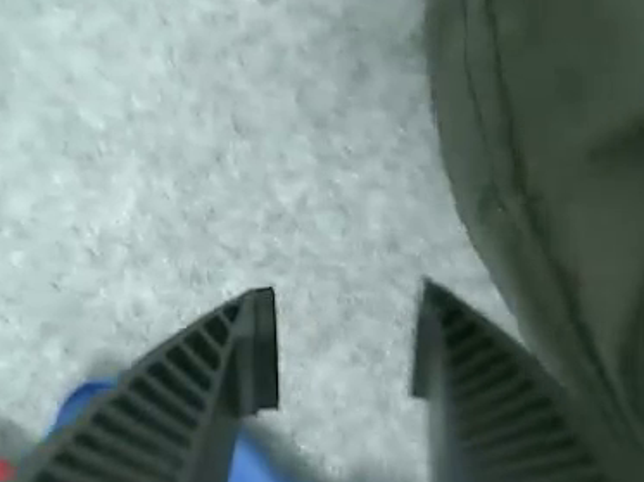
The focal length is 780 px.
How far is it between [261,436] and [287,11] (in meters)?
0.130

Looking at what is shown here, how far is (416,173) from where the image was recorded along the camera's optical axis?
22.3 cm

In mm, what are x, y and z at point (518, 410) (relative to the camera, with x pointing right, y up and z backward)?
(25, -21, -101)

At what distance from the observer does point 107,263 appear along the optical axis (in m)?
0.261

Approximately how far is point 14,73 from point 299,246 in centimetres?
12.4

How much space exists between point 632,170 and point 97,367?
6.99 inches

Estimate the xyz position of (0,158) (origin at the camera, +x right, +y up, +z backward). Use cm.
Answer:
(-11.4, 2.9, -27.6)

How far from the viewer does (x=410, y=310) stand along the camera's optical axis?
22.5 centimetres

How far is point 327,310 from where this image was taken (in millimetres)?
234

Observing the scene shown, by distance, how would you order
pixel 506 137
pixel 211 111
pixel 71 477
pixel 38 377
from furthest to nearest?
pixel 38 377
pixel 211 111
pixel 506 137
pixel 71 477

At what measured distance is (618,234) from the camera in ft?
0.624

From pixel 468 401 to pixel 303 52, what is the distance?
154 millimetres

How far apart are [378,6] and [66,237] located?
13.1 cm

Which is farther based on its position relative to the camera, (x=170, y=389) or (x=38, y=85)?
(x=38, y=85)

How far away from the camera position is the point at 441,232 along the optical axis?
22.1 cm

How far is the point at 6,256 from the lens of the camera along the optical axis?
27.6cm

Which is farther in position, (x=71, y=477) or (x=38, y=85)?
(x=38, y=85)

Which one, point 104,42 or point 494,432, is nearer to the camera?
point 494,432

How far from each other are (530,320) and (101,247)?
142 millimetres

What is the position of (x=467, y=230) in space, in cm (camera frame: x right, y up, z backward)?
(4.1, 0.3, -21.8)

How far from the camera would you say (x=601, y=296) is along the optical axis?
19.2 centimetres

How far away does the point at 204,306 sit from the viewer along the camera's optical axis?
0.817 feet

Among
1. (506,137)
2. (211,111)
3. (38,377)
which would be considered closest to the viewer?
(506,137)
